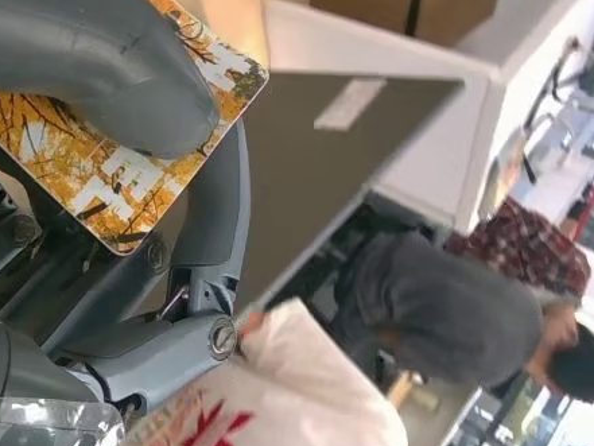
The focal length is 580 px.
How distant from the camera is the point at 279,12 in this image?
22.28 inches

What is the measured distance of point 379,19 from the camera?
1.950 ft

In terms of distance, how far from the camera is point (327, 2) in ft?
2.03

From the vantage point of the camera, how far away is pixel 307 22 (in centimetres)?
55.3

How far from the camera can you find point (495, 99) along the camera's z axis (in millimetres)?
486
